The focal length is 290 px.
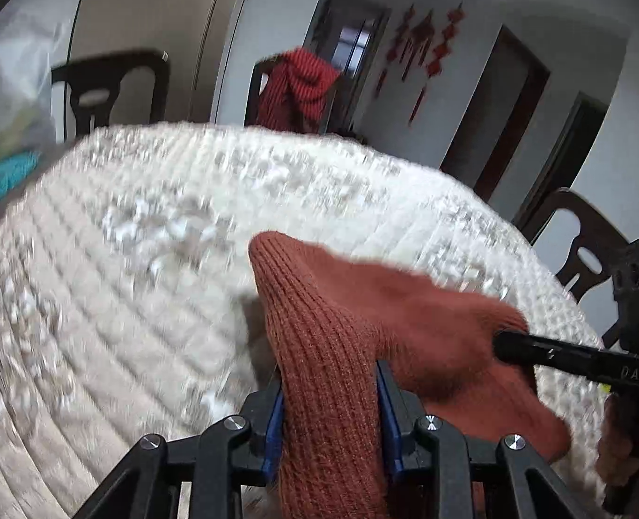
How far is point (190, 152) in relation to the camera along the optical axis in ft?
1.26

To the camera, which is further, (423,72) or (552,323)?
(423,72)

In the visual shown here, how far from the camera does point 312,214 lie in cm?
31.9

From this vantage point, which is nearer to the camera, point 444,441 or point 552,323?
point 444,441

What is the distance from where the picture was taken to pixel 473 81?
1812mm

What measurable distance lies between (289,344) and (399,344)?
0.188 feet

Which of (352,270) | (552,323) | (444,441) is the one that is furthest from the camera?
(552,323)

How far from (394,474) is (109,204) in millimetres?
328

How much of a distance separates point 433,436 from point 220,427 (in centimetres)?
6.1

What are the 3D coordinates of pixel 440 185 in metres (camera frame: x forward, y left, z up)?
(0.590, -0.267, 0.171)

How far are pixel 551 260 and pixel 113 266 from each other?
5.471 ft

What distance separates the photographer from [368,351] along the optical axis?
10.6 centimetres

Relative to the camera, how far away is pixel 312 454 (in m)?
0.08

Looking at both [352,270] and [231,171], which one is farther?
[231,171]

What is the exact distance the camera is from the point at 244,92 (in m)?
1.56

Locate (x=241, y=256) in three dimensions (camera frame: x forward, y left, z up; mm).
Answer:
(234, 65, 3)

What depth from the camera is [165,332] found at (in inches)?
6.28

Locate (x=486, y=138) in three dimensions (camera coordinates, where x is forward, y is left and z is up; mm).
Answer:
(2527, -1752, 1358)

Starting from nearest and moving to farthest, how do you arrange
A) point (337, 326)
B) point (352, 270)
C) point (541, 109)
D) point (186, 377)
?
1. point (337, 326)
2. point (186, 377)
3. point (352, 270)
4. point (541, 109)

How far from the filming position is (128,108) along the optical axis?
53.7 centimetres

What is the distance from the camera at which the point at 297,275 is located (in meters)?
0.14

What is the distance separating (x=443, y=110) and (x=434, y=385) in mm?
2652

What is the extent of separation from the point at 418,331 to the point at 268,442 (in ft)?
0.34
